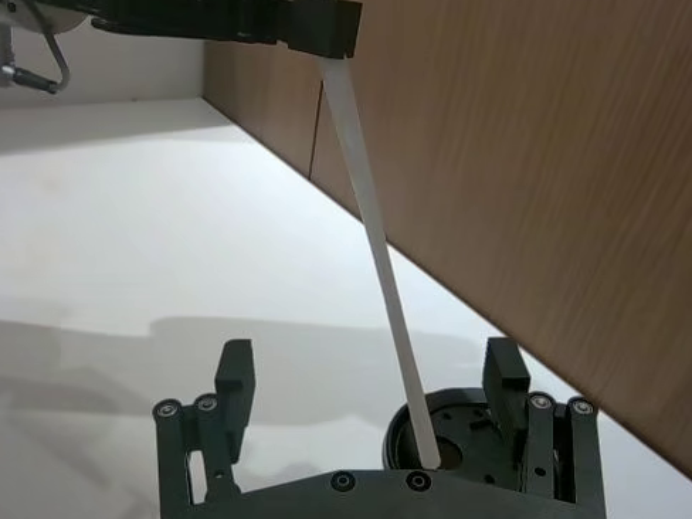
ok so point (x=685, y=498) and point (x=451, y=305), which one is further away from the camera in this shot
Point (x=451, y=305).
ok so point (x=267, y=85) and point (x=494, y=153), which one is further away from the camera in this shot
Point (x=267, y=85).
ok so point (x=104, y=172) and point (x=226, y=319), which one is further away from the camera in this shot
Point (x=104, y=172).
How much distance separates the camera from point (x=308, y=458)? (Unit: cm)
38.8 cm.
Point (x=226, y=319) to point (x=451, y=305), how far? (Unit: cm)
22.3 cm.
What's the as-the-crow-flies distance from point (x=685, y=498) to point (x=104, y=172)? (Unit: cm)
66.9 cm.
